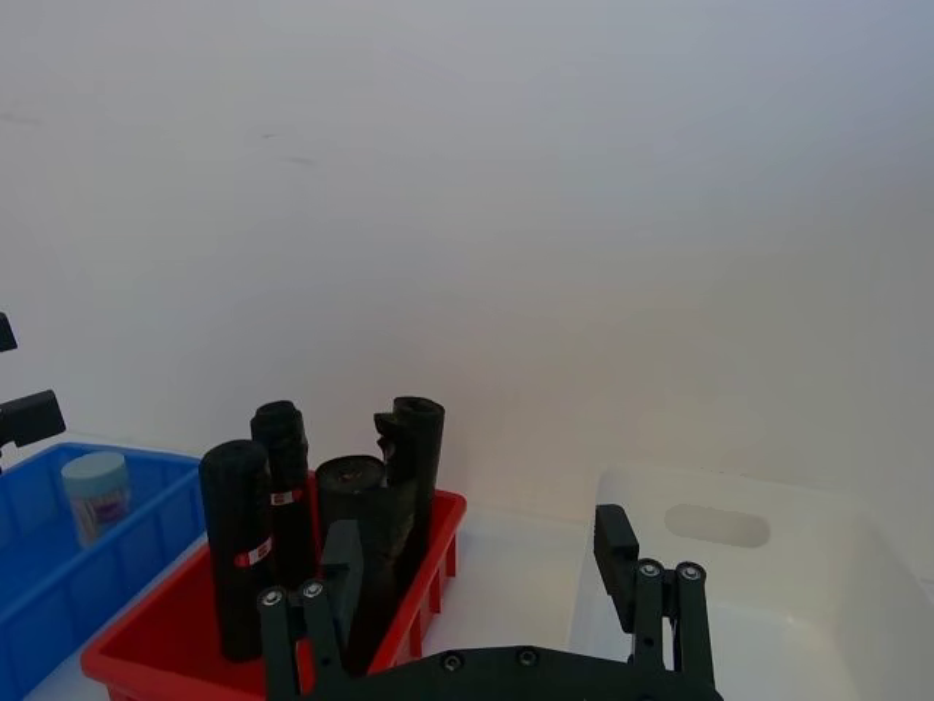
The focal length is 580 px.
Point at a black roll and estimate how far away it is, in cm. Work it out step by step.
Position in the image: (235, 468)
Opposite edges: (211, 553), (270, 548)
Apparent span = sqrt((270 - 211)^2 + (553 - 548)^2) = 59 px
True span: about 3.8 cm
Distance = focal length * true span / apparent span = 580 * 3.8 / 59 = 37.4 cm
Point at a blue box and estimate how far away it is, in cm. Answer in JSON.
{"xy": [63, 587], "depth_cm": 40.6}
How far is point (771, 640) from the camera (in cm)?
43.8
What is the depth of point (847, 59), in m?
0.410
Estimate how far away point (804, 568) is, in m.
0.445
